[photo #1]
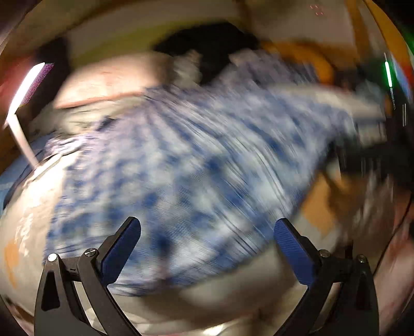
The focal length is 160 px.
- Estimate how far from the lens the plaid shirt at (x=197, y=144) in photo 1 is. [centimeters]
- ~22.0 cm
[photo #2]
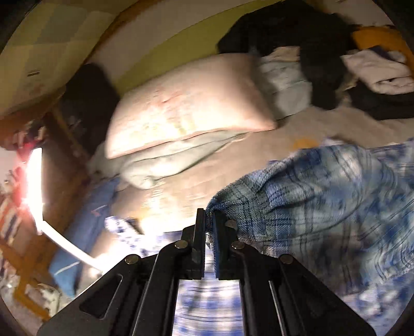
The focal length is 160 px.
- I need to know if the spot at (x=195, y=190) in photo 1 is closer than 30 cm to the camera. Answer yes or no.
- yes
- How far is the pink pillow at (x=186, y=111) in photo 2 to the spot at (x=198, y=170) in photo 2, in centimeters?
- ~20.3 cm
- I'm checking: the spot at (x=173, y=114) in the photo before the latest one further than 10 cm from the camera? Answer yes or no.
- yes
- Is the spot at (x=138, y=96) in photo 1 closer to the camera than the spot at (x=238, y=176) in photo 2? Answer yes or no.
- no
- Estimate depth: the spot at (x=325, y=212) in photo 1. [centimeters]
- ~13.7 cm
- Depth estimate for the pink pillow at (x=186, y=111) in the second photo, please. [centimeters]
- ~49.3 cm
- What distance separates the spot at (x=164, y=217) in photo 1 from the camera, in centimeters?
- ~14.6 cm
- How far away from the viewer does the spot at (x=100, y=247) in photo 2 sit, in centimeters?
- ~47.2 cm
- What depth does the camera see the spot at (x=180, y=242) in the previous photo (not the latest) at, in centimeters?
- ~13.2 cm
